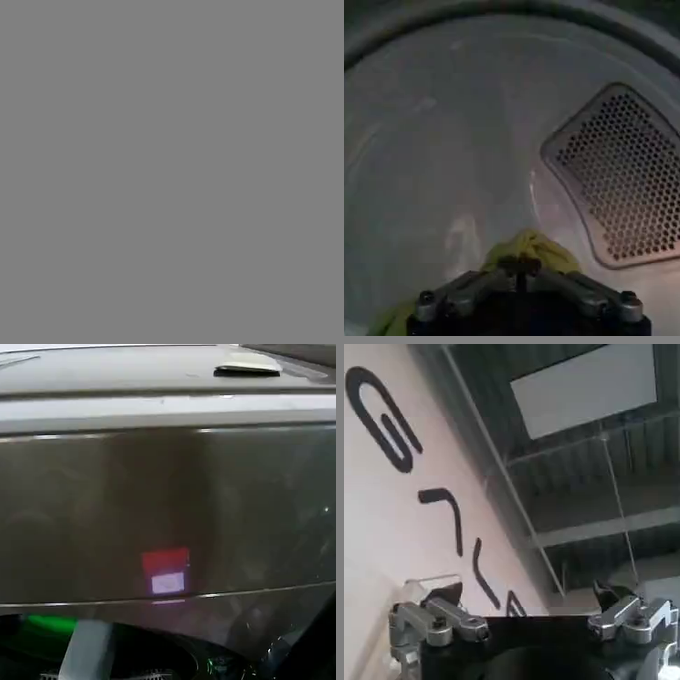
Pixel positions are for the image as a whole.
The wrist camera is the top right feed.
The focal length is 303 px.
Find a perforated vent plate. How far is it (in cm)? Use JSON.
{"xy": [632, 179], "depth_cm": 38.3}
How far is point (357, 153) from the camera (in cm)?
38.1
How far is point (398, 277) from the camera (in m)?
0.361
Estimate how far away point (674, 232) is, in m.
0.367
